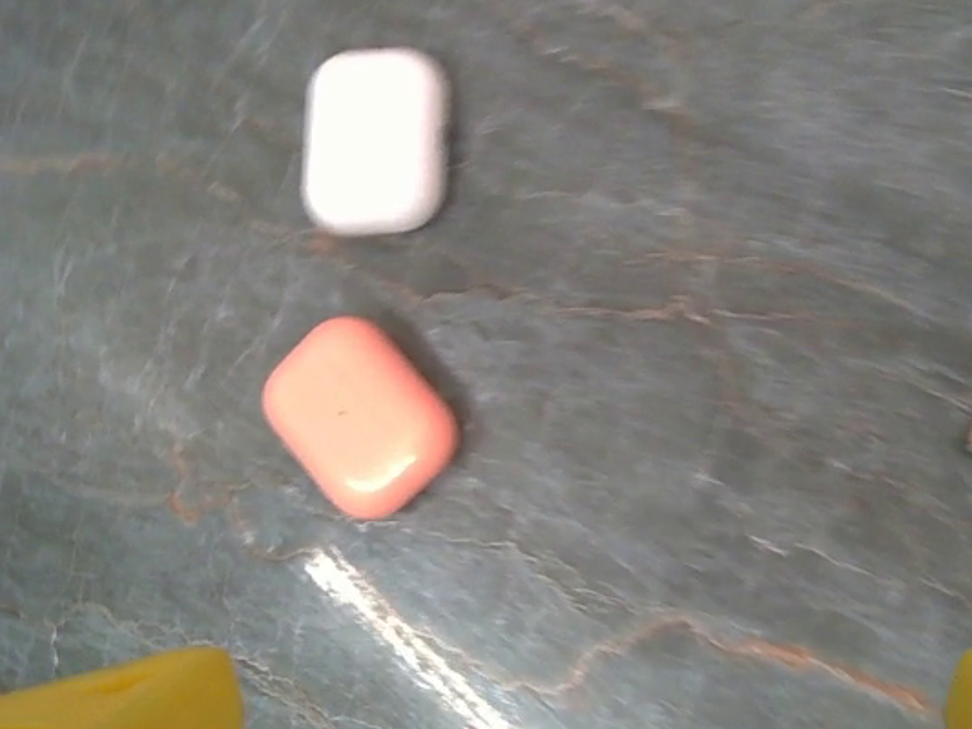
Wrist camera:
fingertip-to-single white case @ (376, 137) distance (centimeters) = 18.8
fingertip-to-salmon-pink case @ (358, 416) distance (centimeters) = 14.1
